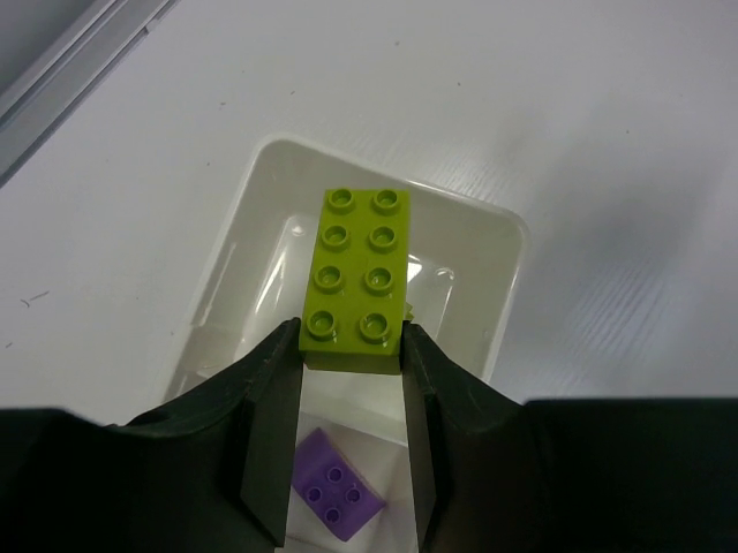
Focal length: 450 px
Input: Give me the direct distance from the green lego at (354, 280) to the spot at pixel (429, 339).
Output: approximately 0.031 metres
Input: Distance from the spot at pixel (584, 123) to the spot at pixel (465, 121)?
Output: approximately 0.089 metres
Input: Tell me how far into the scene the spot at pixel (239, 136) sits, measured from the camera.
Output: approximately 0.311 metres
Input: Tell me the distance from the viewpoint to the tray at (507, 230).
Output: approximately 0.227 metres
